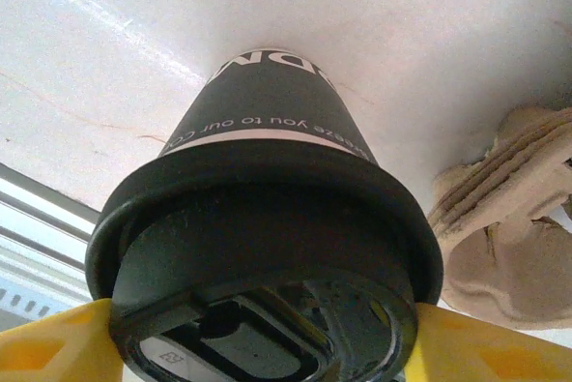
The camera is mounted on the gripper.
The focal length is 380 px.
(1) moving the gripper 2in forward: do the fingertips end up past the black takeout coffee cup at pixel [272, 116]? Return a boolean.
Solution: true
(2) In camera-relative terms, what left/right, up/down and forward/back movement carries the black takeout coffee cup at pixel [272, 116] to the position of the black lid at pixel [263, 338]? No need to be exact.
Solution: 0in left, 2in down, 0in back
